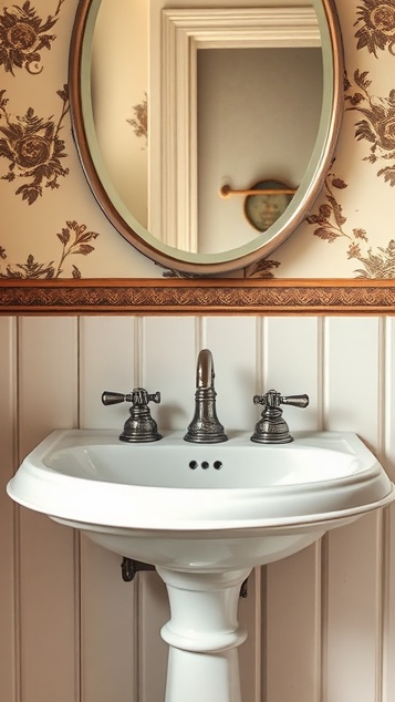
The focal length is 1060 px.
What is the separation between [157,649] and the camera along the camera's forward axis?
2081 millimetres

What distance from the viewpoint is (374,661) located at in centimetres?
206

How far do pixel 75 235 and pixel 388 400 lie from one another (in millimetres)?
687

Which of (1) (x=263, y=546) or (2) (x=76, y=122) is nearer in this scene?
(1) (x=263, y=546)

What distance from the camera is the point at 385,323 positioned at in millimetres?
2041

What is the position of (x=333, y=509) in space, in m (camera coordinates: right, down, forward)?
(0.20, 0.23, 1.55)

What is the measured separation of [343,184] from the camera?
203 centimetres

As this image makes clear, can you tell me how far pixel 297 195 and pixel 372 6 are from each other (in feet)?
1.26

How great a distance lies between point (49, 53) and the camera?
2.05m

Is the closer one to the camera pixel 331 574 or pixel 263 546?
pixel 263 546

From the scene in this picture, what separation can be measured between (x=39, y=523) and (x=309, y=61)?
1.03 meters

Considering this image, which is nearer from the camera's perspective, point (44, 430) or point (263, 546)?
point (263, 546)

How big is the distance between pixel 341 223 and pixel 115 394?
544 mm

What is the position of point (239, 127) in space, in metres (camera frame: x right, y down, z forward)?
(0.08, -0.42, 2.00)

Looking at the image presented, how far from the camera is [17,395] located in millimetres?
2079

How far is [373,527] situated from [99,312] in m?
0.68

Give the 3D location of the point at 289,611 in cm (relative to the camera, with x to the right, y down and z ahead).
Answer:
(18, 51, 207)

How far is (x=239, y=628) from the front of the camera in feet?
6.06

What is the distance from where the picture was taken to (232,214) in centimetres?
201

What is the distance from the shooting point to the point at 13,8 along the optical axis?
205cm

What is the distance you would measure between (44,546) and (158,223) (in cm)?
67
